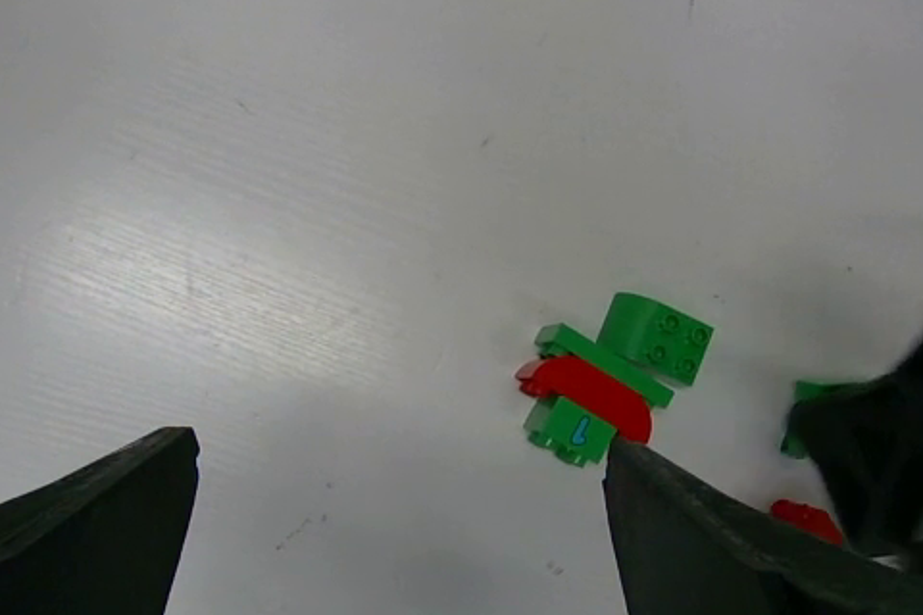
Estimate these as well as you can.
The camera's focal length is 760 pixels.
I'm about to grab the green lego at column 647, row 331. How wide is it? approx. 30 mm
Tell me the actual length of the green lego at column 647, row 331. approx. 49 mm
